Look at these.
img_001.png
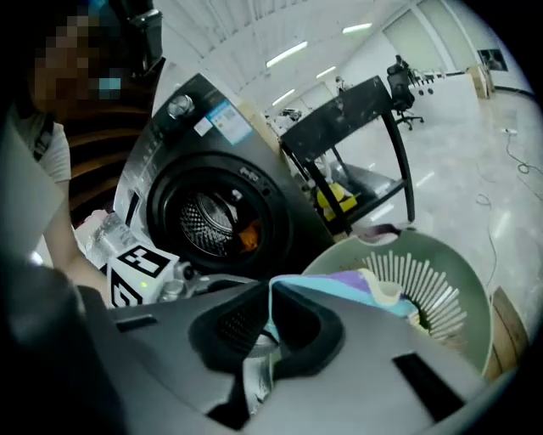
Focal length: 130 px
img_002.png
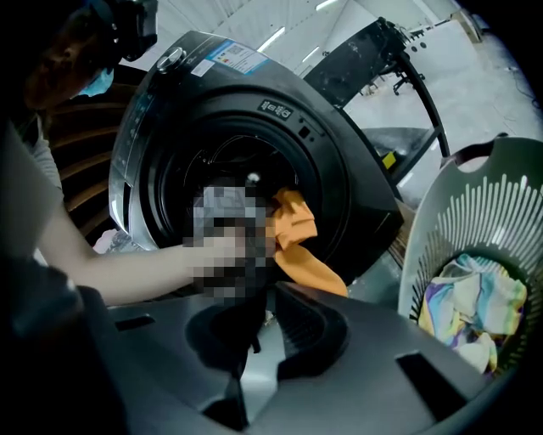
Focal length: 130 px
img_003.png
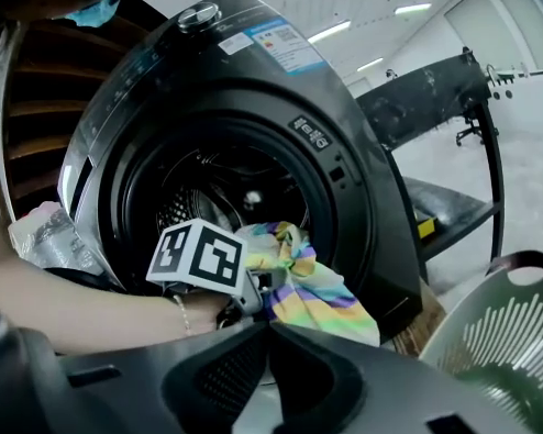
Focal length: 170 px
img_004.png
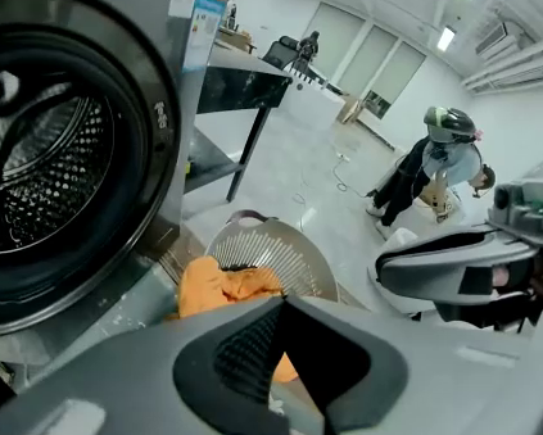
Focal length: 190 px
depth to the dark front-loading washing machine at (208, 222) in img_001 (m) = 0.79
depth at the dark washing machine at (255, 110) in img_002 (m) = 0.18
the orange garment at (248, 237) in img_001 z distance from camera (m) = 0.49
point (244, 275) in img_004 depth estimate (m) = 0.61
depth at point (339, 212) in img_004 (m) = 1.71
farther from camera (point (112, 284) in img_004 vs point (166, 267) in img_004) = point (166, 267) in img_004
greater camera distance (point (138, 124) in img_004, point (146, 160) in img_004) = point (146, 160) in img_004
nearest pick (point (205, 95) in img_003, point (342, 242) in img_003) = point (205, 95) in img_003
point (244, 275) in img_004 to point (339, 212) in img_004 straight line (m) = 1.34
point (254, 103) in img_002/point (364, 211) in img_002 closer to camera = point (254, 103) in img_002
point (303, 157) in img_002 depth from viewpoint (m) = 0.23
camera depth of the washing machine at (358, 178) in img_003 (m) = 0.22
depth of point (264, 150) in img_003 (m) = 0.22
